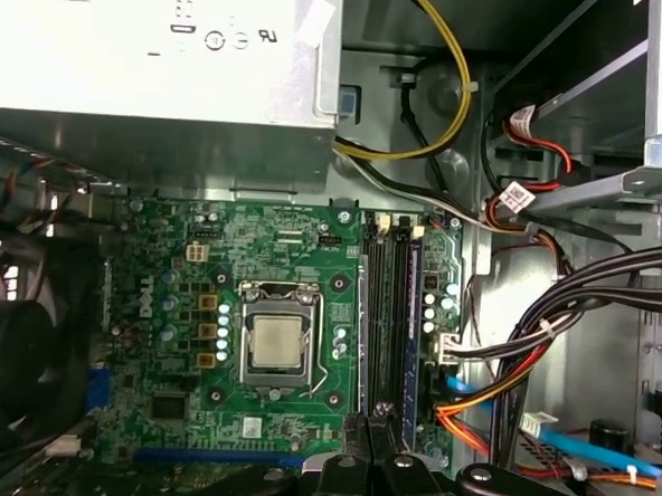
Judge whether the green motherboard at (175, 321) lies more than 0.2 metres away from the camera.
yes
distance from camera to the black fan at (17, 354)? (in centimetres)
approximately 17.6 centimetres
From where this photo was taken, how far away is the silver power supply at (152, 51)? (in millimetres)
approximately 144 millimetres
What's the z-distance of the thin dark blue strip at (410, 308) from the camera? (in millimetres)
approximately 273 millimetres
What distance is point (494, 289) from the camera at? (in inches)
approximately 12.1 inches
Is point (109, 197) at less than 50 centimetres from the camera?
yes
